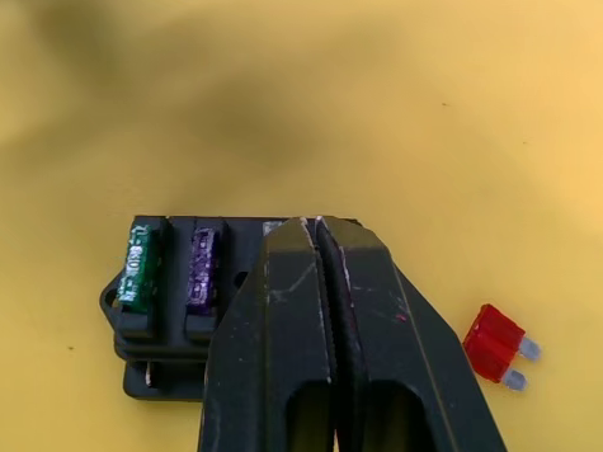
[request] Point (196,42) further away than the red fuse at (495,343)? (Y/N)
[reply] Y
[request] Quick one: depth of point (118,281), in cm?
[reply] 14.3 centimeters
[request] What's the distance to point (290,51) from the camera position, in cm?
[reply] 18.4 centimeters
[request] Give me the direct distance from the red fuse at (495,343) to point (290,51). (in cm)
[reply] 12.0 centimeters
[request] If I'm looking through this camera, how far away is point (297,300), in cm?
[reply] 6.8 centimeters
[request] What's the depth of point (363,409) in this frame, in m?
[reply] 0.063 meters
